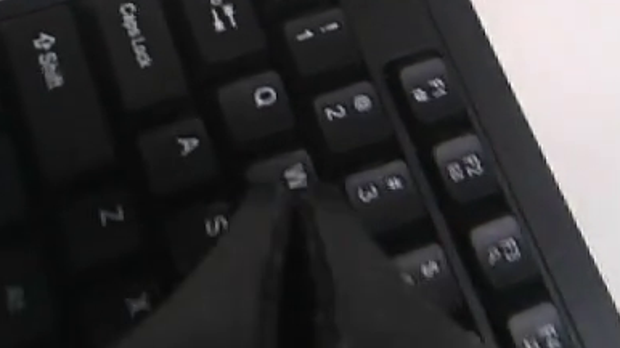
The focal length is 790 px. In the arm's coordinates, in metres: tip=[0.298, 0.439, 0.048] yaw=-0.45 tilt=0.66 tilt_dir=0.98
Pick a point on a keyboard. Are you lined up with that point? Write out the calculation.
Keyboard: pixel (50, 148)
Going straight down, the gripper lands at: (250, 289)
Error right in the picture ≈ -0.043 m
Error up in the picture ≈ 0.027 m
Picture right, in the arm's axes = (cos(yaw), sin(yaw)) = (cos(-0.45), sin(-0.45)) = (0.900, -0.435)
Picture up, in the arm's axes = (-sin(yaw), cos(yaw)) = (0.435, 0.900)
Move = error right × picture right + error up × picture up = -0.043 × (0.900, -0.435) + 0.027 × (0.435, 0.900) = (-0.027, 0.043) m
New position = tip + move = (0.298, 0.439) + (-0.027, 0.043) = (0.271, 0.482) m
Length of the move = √((-0.027)² + 0.043²) = 0.051 m
Lined up (within 0.02 m)? 0.051 ≥ 0.02, so no
